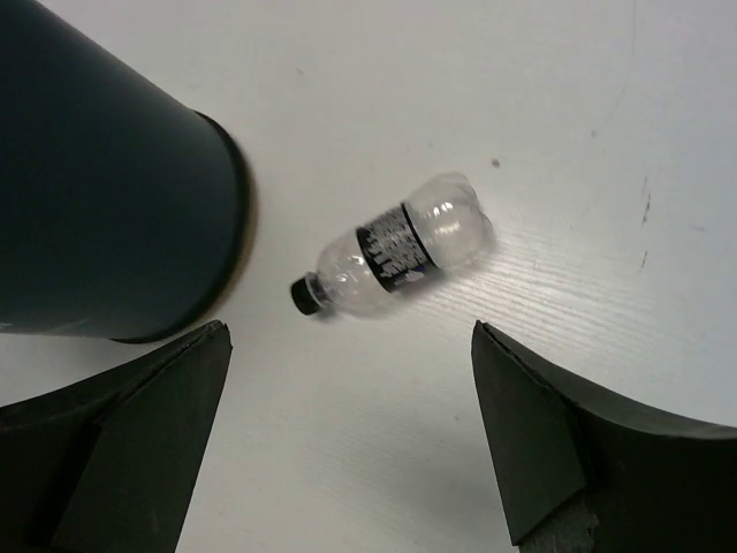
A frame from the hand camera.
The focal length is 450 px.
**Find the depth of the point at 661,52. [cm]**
~32.3cm

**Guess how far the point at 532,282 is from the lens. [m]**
~0.328m

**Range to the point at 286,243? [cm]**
~39.7cm

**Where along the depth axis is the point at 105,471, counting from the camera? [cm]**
~8.2cm

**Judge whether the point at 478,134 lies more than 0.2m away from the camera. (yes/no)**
yes

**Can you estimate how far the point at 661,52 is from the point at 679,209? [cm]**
~11.8cm

